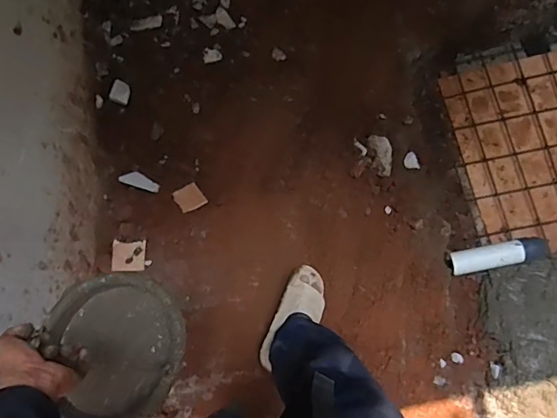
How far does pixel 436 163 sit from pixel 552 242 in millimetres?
575

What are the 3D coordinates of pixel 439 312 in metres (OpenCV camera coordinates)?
(0.607, 0.389, 1.772)

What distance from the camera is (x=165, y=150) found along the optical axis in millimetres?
1626

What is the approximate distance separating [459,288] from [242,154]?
3.309 feet

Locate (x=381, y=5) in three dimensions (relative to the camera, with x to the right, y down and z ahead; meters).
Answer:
(0.438, -0.864, 2.003)

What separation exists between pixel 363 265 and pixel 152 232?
0.708 meters

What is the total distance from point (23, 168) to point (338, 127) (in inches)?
38.38

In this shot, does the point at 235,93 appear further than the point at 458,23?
No

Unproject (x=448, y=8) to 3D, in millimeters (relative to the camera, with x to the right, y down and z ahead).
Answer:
(740, -872, 2044)

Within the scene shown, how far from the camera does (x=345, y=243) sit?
5.249 ft

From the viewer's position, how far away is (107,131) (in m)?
1.625

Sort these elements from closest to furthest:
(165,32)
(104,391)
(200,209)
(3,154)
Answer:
(104,391) < (3,154) < (200,209) < (165,32)

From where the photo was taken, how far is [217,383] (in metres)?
1.309

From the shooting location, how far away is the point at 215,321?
53.94 inches

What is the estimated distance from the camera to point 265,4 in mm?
1813

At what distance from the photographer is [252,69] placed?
5.650ft

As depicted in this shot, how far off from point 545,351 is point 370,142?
1.065 m

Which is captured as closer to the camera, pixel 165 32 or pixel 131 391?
pixel 131 391

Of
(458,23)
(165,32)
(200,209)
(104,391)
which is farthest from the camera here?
(458,23)

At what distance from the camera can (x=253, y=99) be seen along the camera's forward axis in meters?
1.676

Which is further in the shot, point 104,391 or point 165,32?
point 165,32

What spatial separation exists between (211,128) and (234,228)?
15.34 inches

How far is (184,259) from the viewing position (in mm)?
1427
